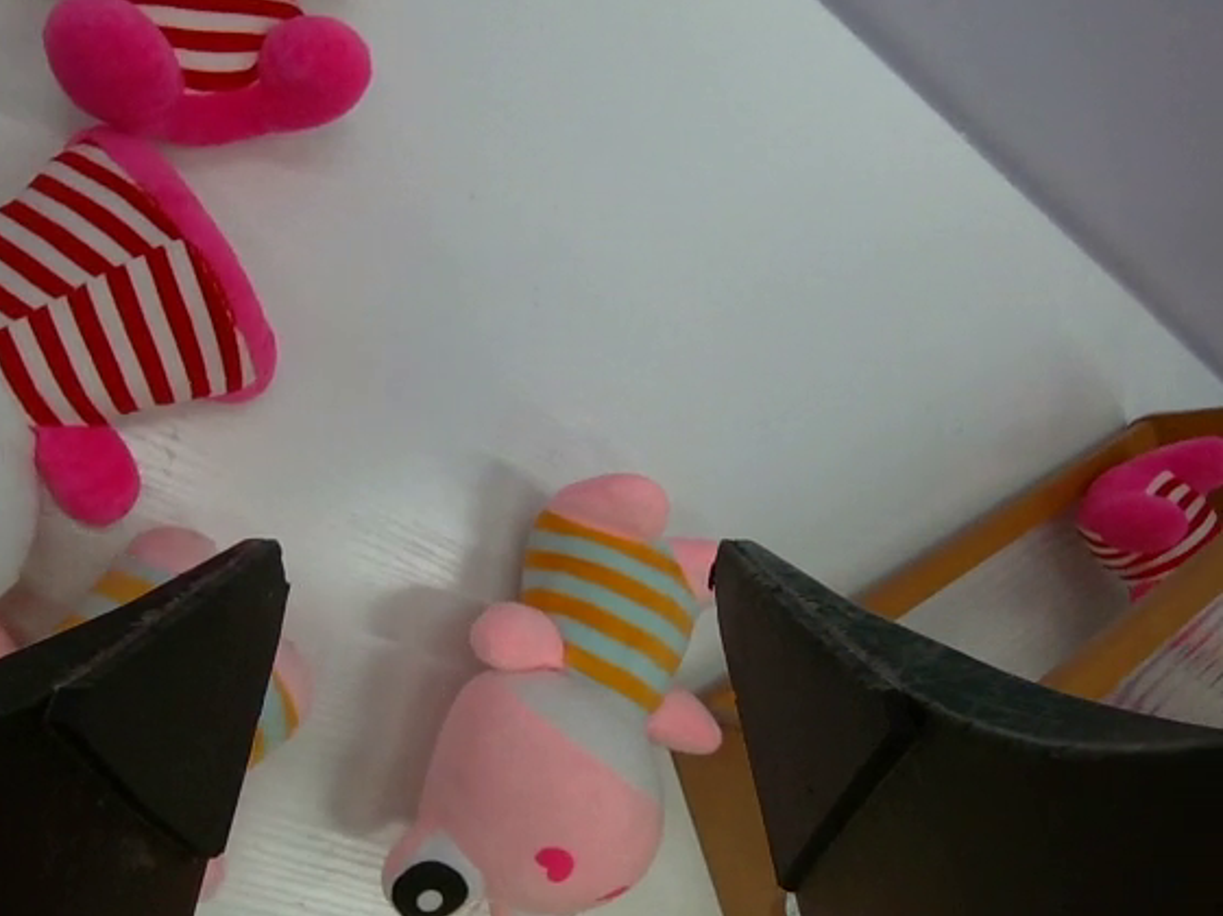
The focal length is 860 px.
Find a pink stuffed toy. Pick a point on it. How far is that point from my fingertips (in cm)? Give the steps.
Where the fingertips would meet: at (497, 554), depth ≈ 14.9 cm
Pink stuffed toy: at (179, 40), depth ≈ 29.4 cm
Ahead = object depth - fingertip depth = 29.4 - 14.9 = 14.5 cm
Right of the fingertips ≈ -11.6 cm
Down from the fingertips ≈ -16.2 cm
Distance = sqrt(ahead^2 + right^2 + down^2) = sqrt(14.5^2 + (-11.6)^2 + (-16.2)^2) = 24.6 cm
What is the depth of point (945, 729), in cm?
7.1
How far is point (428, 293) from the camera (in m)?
0.389
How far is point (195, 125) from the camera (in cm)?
31.3
